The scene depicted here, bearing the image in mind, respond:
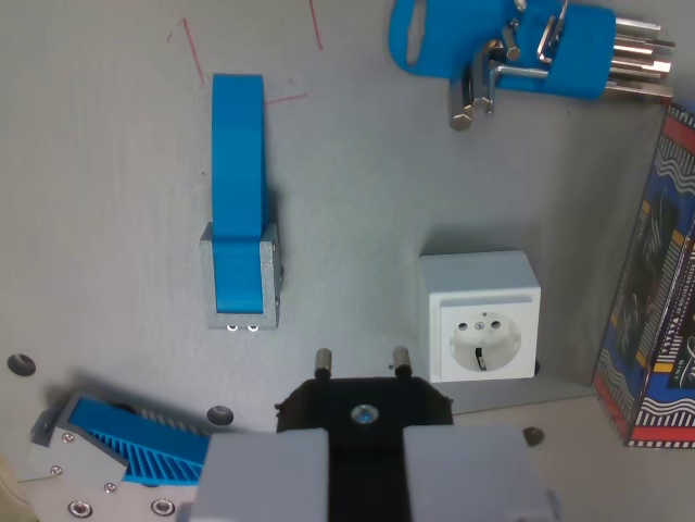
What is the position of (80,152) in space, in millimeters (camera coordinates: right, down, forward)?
(-148, -63, 370)

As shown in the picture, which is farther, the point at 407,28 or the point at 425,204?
the point at 425,204

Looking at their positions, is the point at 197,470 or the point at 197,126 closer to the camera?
the point at 197,126

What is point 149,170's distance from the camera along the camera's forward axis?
37.5 cm

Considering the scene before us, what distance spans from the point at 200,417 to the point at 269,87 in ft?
0.766

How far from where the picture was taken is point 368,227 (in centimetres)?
39.1

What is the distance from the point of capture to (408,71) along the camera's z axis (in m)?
0.344

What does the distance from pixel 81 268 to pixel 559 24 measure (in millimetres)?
299

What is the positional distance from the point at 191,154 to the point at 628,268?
263 millimetres

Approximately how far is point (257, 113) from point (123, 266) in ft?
0.431

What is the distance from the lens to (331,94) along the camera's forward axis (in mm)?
354

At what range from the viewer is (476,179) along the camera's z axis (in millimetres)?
377

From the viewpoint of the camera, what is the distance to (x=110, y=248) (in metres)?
0.397

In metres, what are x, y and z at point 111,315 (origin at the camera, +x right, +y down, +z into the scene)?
(-0.149, 0.031, 0.419)

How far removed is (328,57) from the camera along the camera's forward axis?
34.5 cm

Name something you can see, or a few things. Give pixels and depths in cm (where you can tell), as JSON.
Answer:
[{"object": "socket", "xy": [479, 314], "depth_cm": 37.7}, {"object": "black plug", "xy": [364, 405]}]

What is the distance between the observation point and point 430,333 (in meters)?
0.370
